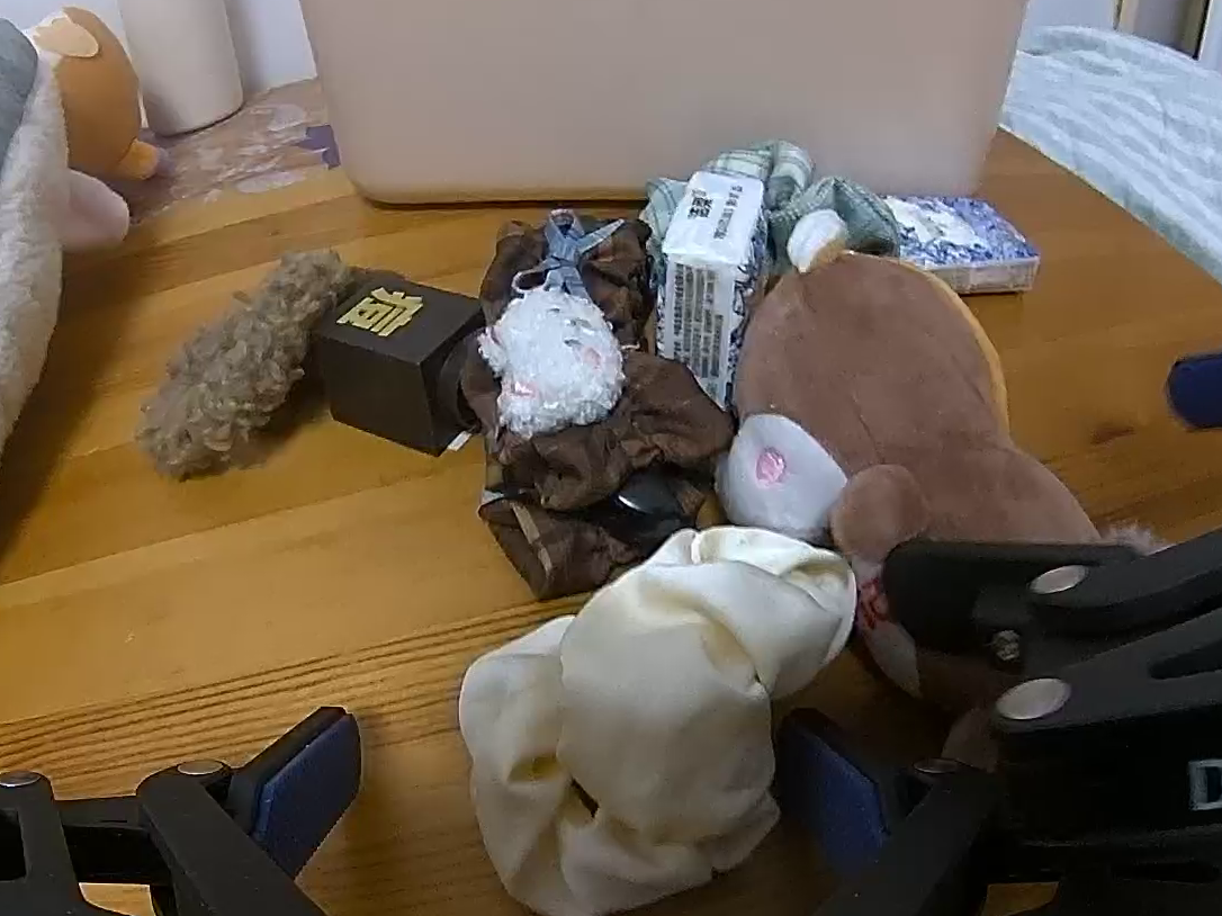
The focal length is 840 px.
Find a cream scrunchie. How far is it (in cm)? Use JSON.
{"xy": [638, 701], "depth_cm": 12.2}
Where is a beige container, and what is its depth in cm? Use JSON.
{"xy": [582, 41], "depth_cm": 26.4}
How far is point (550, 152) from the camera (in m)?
0.304
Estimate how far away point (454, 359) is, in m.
0.216
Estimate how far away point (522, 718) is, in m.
0.134
